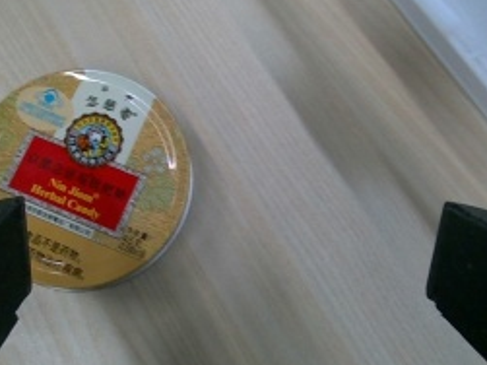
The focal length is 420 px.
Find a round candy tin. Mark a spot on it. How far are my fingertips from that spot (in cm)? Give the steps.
Where the fingertips would meet: at (218, 212), depth ≈ 11.2 cm
Round candy tin: at (78, 146), depth ≈ 13.3 cm
Ahead = object depth − fingertip depth = 13.3 − 11.2 = 2.1 cm
Right of the fingertips ≈ -4.2 cm
Down from the fingertips ≈ -1.9 cm
Total distance = √(ahead² + right² + down²) = √(2.1² + (-4.2)² + (-1.9)²) = 5.1 cm
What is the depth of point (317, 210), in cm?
15.0
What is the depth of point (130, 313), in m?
0.142
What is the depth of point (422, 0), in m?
0.110
